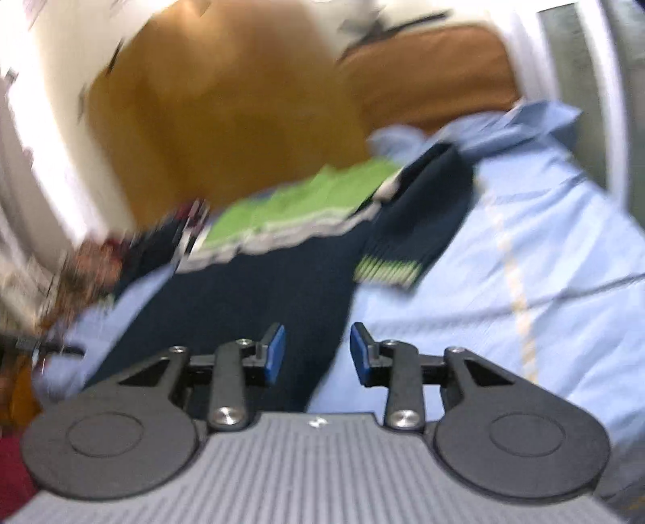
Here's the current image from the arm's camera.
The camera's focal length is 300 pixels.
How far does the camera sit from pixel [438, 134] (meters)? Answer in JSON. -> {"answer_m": 0.471}
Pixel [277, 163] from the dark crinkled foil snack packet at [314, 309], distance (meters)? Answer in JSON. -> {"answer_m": null}
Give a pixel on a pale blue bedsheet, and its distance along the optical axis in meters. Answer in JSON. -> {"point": [524, 250], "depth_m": 0.229}
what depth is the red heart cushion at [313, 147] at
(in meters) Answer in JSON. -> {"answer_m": null}
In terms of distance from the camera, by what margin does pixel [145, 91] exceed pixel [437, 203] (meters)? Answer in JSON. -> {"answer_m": 0.246}
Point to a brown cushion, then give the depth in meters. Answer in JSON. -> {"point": [435, 69], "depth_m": 0.421}
